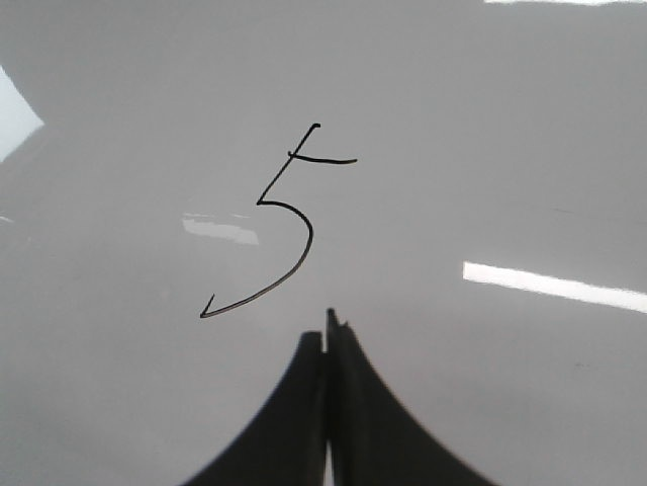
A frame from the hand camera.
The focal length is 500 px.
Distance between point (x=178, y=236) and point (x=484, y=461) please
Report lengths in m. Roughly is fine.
0.29 m
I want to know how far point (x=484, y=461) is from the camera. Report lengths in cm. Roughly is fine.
32 cm
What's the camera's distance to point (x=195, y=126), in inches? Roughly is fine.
18 in
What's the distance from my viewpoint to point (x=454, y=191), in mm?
383 mm
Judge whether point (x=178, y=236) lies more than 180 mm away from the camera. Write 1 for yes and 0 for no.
1
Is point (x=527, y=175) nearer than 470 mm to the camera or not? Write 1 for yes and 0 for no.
1
